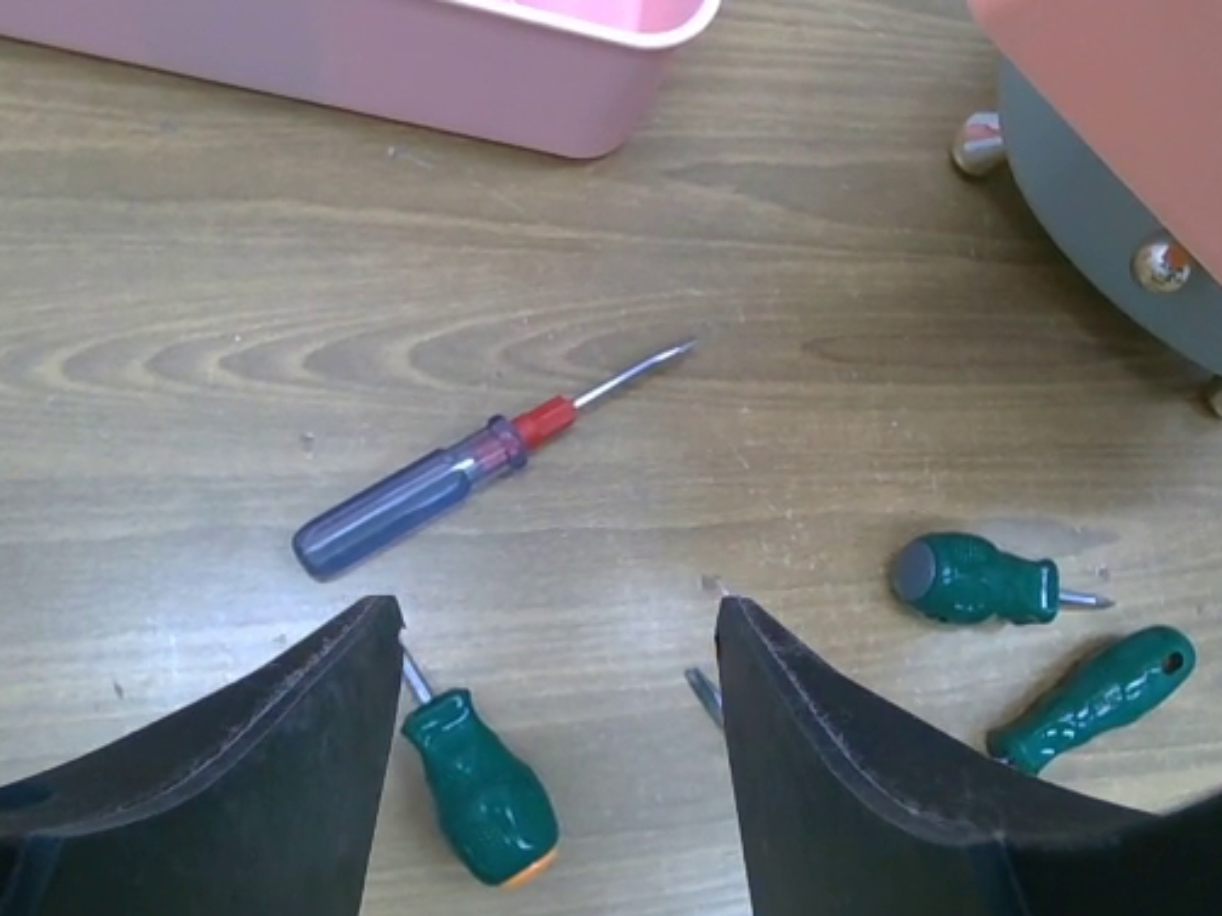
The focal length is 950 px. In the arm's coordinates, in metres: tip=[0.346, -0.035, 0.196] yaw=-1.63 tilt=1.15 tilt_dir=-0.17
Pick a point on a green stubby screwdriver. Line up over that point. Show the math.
Green stubby screwdriver: pixel (494, 803)
Where the gripper would land: (457, 687)
Error right in the picture: about 0.011 m
Error up in the picture: about -0.034 m
Picture right, in the arm's axes = (cos(yaw), sin(yaw)) = (cos(-1.63), sin(-1.63)) = (-0.059, -0.998)
Picture up, in the arm's axes = (-sin(yaw), cos(yaw)) = (0.998, -0.059)
Move = error right * picture right + error up * picture up = 0.011 * (-0.059, -0.998) + (-0.034) * (0.998, -0.059) = (-0.035, -0.009) m
Target = tip + move = (0.346, -0.035) + (-0.035, -0.009) = (0.311, -0.044) m
Distance to move = sqrt((-0.035)^2 + (-0.009)^2) = 0.036 m
Lined up to begin with (within 0.02 m)? 0.036 >= 0.02, so no
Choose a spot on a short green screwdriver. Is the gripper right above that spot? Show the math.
Short green screwdriver: pixel (958, 579)
Where the gripper would land: (457, 687)
Error right in the picture: about 0.172 m
Error up in the picture: about 0.037 m
Picture right, in the arm's axes = (cos(yaw), sin(yaw)) = (cos(-1.63), sin(-1.63)) = (-0.059, -0.998)
Picture up, in the arm's axes = (-sin(yaw), cos(yaw)) = (0.998, -0.059)
Move = error right * picture right + error up * picture up = 0.172 * (-0.059, -0.998) + 0.037 * (0.998, -0.059) = (0.027, -0.174) m
Target = tip + move = (0.346, -0.035) + (0.027, -0.174) = (0.373, -0.209) m
Distance to move = sqrt(0.027^2 + (-0.174)^2) = 0.176 m
Lined up (within 0.02 m)? 0.176 >= 0.02, so no
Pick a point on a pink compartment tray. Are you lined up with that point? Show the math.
Pink compartment tray: pixel (516, 25)
Where the gripper would land: (457, 687)
Error right in the picture: about 0.005 m
Error up in the picture: about 0.191 m
Picture right, in the arm's axes = (cos(yaw), sin(yaw)) = (cos(-1.63), sin(-1.63)) = (-0.059, -0.998)
Picture up, in the arm's axes = (-sin(yaw), cos(yaw)) = (0.998, -0.059)
Move = error right * picture right + error up * picture up = 0.005 * (-0.059, -0.998) + 0.191 * (0.998, -0.059) = (0.190, -0.016) m
Target = tip + move = (0.346, -0.035) + (0.190, -0.016) = (0.536, -0.051) m
Distance to move = sqrt(0.190^2 + (-0.016)^2) = 0.191 m
Lined up (within 0.02 m)? 0.191 >= 0.02, so no
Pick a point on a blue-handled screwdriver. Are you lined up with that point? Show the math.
Blue-handled screwdriver: pixel (438, 482)
Where the gripper would land: (457, 687)
Error right in the picture: about -0.008 m
Error up in the picture: about 0.067 m
Picture right, in the arm's axes = (cos(yaw), sin(yaw)) = (cos(-1.63), sin(-1.63)) = (-0.059, -0.998)
Picture up, in the arm's axes = (-sin(yaw), cos(yaw)) = (0.998, -0.059)
Move = error right * picture right + error up * picture up = -0.008 * (-0.059, -0.998) + 0.067 * (0.998, -0.059) = (0.067, 0.004) m
Target = tip + move = (0.346, -0.035) + (0.067, 0.004) = (0.413, -0.031) m
Distance to move = sqrt(0.067^2 + 0.004^2) = 0.067 m
Lined up (within 0.02 m)? 0.067 >= 0.02, so no
